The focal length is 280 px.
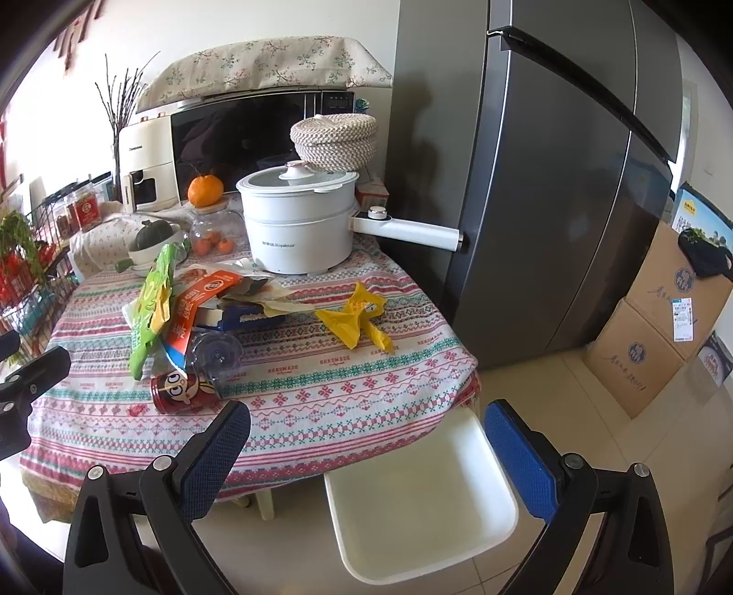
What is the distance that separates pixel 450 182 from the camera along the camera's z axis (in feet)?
1.655

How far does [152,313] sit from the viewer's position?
0.266 m

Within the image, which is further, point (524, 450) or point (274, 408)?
point (274, 408)

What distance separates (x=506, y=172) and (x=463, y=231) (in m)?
0.147

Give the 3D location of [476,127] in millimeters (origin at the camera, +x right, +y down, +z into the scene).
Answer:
(189, -340, 380)

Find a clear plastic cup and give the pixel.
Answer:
[218, 355]

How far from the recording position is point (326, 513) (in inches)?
18.15

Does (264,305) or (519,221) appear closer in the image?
(264,305)

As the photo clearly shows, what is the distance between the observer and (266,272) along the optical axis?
20.72 inches

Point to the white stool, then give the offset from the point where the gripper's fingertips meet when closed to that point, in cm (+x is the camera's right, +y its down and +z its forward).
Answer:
(422,494), offset (7.9, 22.2, 23.0)

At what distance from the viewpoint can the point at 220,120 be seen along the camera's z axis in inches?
17.66

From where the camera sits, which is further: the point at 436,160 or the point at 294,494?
the point at 436,160

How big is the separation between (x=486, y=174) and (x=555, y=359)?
2.391 feet

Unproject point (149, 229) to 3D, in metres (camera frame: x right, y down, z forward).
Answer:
(-0.505, -0.214, 0.480)

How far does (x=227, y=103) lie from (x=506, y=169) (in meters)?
0.592

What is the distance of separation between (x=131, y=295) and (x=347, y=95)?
656mm

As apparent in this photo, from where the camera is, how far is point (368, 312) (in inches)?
15.48

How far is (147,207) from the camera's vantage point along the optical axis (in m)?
0.576

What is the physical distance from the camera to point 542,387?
28.49 inches
